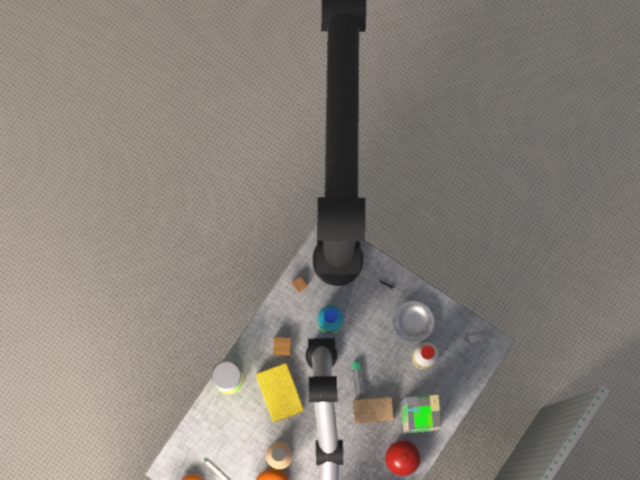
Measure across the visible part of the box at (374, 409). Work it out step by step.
True span ~ 8.4 cm
Opposite edges: (354, 411), (392, 408)
Apparent span = sqrt((392 - 354)**2 + (411 - 408)**2) = 38 px
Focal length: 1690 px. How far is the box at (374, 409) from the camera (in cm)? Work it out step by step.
Depth = focal length * true span / apparent span = 1690 * 8.4 / 38 = 373.6 cm
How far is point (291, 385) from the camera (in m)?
3.73
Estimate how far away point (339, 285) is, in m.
3.79
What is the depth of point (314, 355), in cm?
358.8
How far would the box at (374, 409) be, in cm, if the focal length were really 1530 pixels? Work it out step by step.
Depth = focal length * true span / apparent span = 1530 * 8.4 / 38 = 338.2 cm
